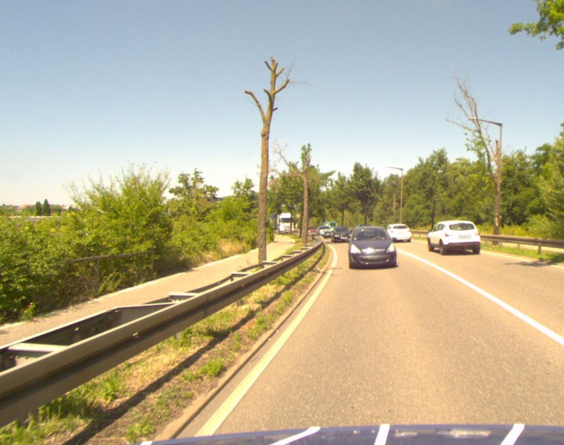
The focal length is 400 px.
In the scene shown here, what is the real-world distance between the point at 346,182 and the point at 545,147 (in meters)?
37.2

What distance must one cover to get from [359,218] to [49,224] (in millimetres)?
70308

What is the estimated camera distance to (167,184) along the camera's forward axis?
12.4 meters

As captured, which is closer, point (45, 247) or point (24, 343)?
point (24, 343)

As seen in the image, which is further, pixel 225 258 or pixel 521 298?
pixel 225 258

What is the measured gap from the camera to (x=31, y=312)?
704cm

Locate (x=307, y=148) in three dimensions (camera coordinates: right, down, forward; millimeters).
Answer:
(3186, -7786, 42834)

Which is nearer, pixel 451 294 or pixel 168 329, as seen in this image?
pixel 168 329

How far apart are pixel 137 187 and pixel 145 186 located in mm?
430

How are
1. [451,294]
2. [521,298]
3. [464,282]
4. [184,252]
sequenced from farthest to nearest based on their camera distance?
1. [184,252]
2. [464,282]
3. [451,294]
4. [521,298]

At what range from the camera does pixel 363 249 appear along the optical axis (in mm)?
13200

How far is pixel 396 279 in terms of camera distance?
11.2m

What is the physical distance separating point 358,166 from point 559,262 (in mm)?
45804

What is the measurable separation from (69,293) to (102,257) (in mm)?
1297

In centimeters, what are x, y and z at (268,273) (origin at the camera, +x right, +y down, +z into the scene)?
(-17, 109, 880)

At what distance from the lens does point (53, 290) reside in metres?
7.25

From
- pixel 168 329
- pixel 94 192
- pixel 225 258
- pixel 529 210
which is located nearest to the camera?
pixel 168 329

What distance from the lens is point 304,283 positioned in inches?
414

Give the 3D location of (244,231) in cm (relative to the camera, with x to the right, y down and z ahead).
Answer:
(-189, 53, 2523)

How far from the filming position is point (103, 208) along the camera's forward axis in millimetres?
10810

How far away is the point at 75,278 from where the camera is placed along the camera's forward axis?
10.0m

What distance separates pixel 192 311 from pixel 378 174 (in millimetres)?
53589

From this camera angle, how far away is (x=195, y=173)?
39.6m
